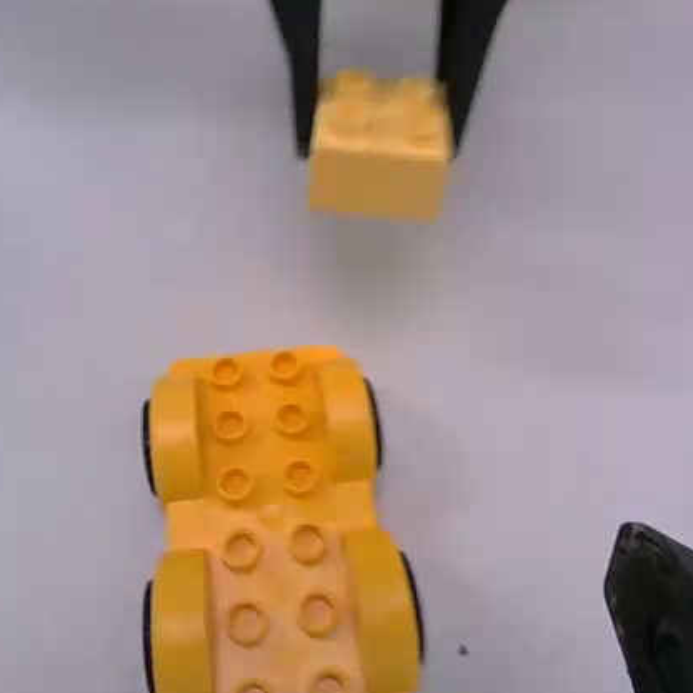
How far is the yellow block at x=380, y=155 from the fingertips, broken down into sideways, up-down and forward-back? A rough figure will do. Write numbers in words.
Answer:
Right one inch, up two inches and forward three inches.
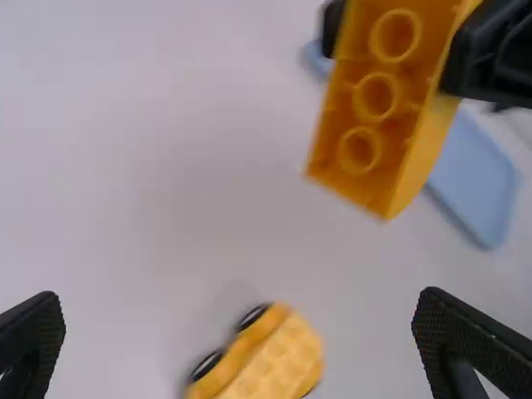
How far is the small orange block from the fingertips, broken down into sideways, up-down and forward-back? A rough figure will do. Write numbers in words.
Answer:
Right two inches, up three inches and forward one inch.
